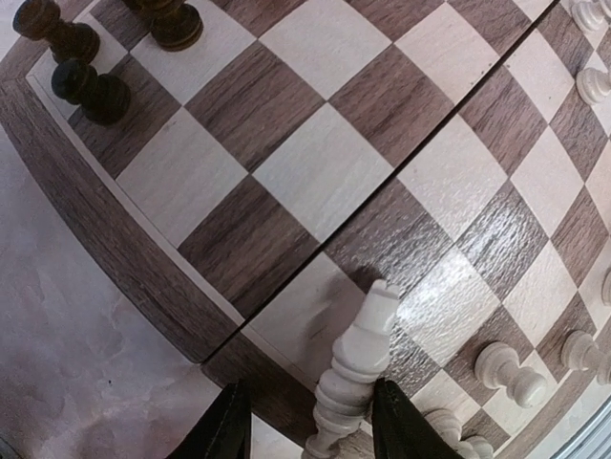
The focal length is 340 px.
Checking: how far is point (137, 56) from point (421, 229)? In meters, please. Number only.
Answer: 0.105
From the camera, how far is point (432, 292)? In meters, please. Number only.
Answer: 0.099
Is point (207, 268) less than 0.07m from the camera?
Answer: Nope
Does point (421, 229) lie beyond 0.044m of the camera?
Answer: Yep
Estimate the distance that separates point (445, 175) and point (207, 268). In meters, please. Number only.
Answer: 0.076
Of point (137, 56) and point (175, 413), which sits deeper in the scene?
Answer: point (175, 413)
